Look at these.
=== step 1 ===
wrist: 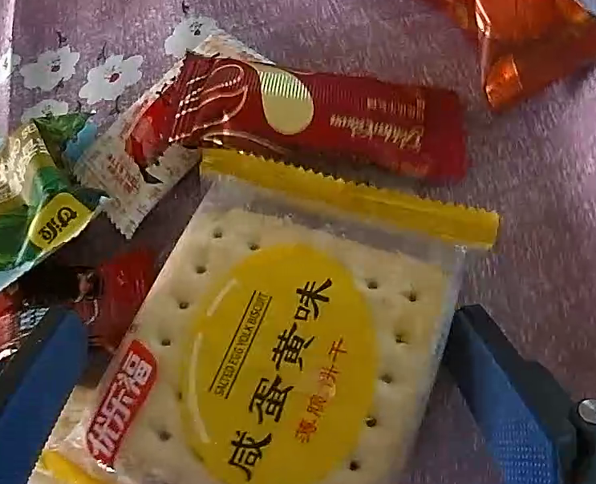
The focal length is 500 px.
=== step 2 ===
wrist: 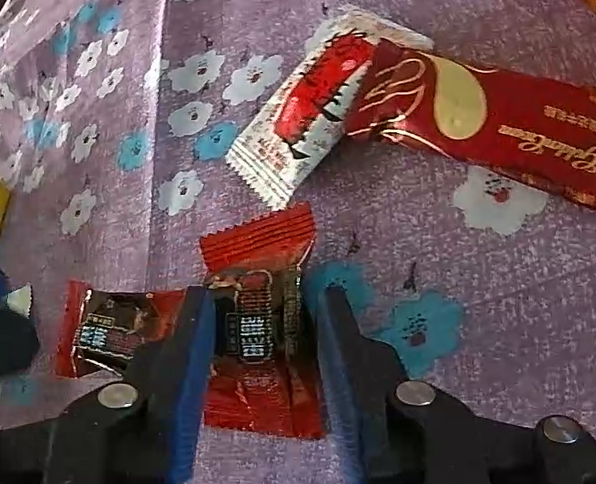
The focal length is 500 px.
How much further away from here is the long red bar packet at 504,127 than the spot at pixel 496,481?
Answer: 4.3 cm.
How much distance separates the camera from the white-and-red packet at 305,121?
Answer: 14.7 cm.
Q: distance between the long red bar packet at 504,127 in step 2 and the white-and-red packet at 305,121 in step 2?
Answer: 6.1 cm.
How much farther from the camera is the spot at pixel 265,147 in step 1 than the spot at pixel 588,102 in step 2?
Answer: 3.0 cm.
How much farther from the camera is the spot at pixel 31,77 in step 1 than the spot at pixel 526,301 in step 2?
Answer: 6.8 cm.
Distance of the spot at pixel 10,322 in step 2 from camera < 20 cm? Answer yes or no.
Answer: Yes.
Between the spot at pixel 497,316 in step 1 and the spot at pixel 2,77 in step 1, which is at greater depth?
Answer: The spot at pixel 2,77 in step 1.
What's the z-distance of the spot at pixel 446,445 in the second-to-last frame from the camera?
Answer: 11.2 cm.
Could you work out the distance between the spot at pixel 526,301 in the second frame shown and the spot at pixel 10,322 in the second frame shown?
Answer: 12.7 cm.
